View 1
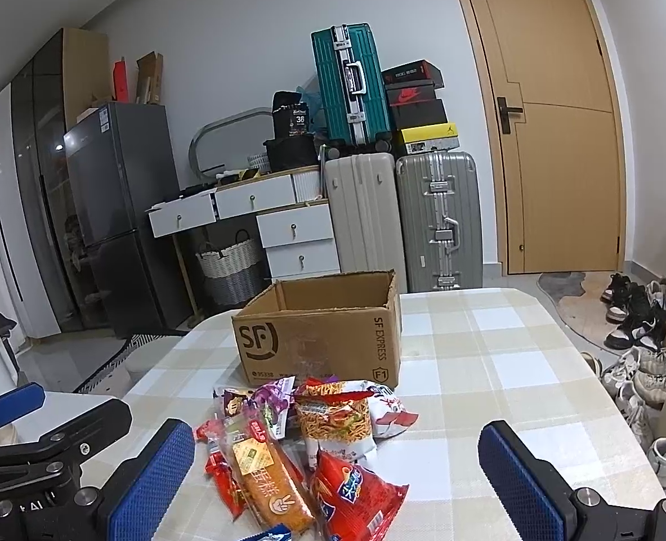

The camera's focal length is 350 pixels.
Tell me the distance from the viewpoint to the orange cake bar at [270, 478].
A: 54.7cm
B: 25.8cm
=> B: 25.8cm
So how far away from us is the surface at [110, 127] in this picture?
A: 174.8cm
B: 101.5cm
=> A: 174.8cm
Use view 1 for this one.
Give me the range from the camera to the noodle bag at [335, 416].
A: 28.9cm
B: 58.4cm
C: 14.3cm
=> A: 28.9cm
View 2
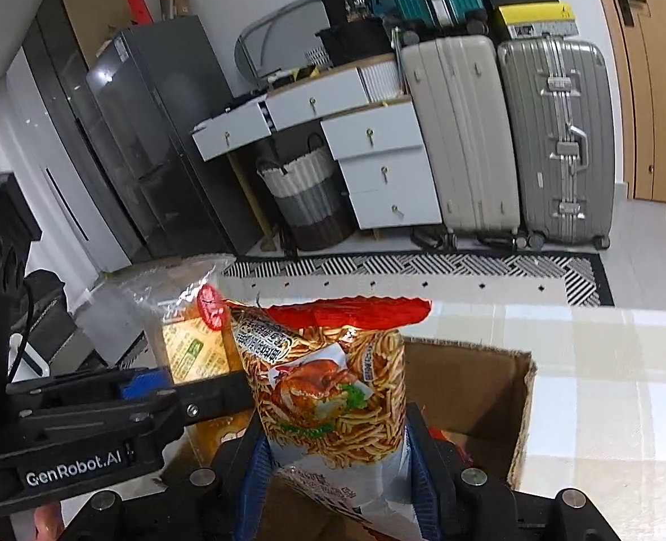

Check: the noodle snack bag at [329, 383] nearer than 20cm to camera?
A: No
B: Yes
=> B: Yes
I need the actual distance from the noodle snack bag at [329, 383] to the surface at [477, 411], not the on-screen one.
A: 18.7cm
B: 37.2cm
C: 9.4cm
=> A: 18.7cm
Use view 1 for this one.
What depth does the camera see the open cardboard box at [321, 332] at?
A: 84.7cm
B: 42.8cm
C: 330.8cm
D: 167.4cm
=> B: 42.8cm
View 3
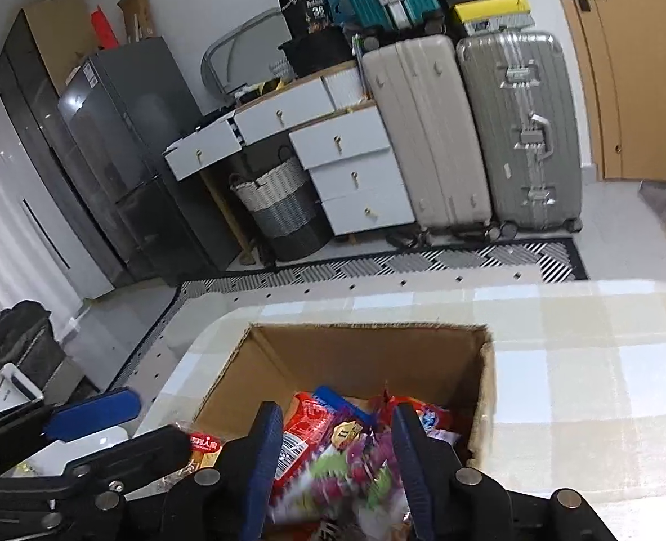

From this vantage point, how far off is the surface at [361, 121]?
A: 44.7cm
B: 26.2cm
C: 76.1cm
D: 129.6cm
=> D: 129.6cm
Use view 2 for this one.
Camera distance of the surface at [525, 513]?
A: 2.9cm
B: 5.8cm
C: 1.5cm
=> B: 5.8cm
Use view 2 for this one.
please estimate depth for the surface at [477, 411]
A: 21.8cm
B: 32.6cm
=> A: 21.8cm
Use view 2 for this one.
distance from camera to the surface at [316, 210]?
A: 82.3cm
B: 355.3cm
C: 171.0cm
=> C: 171.0cm
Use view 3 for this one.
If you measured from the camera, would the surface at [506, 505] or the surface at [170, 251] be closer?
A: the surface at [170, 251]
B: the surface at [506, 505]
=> B: the surface at [506, 505]
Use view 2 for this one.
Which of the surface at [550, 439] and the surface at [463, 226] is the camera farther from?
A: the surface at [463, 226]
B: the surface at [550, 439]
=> A: the surface at [463, 226]
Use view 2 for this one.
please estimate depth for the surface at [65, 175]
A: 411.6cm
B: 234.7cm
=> B: 234.7cm
